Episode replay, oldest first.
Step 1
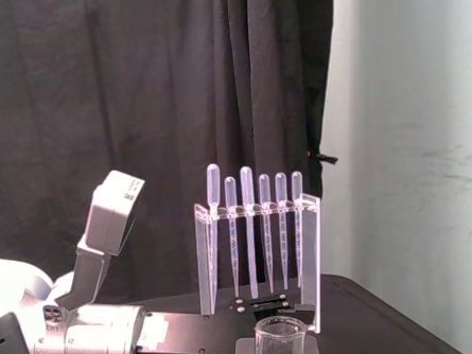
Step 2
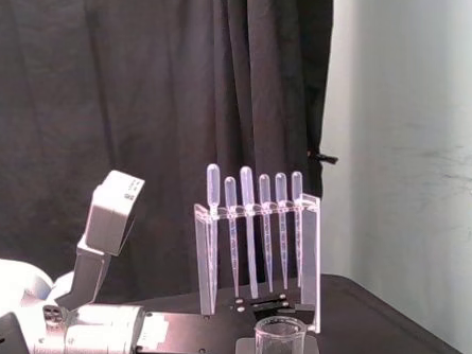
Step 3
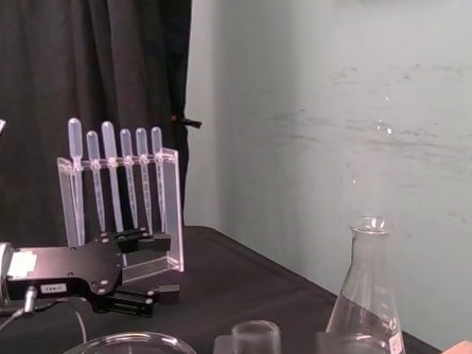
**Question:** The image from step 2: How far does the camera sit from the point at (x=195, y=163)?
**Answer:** 118.7 cm

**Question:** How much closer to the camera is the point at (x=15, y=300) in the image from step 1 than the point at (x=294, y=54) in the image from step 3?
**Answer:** 70.5 cm

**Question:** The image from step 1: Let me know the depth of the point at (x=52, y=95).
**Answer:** 116.9 cm

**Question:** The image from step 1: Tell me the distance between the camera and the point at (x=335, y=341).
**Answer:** 56.4 cm

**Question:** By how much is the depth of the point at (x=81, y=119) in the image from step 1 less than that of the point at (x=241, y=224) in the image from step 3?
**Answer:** 19.0 cm

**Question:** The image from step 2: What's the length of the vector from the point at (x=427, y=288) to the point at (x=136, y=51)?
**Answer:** 99.0 cm

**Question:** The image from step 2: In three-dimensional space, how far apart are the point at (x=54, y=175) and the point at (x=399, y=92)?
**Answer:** 95.8 cm

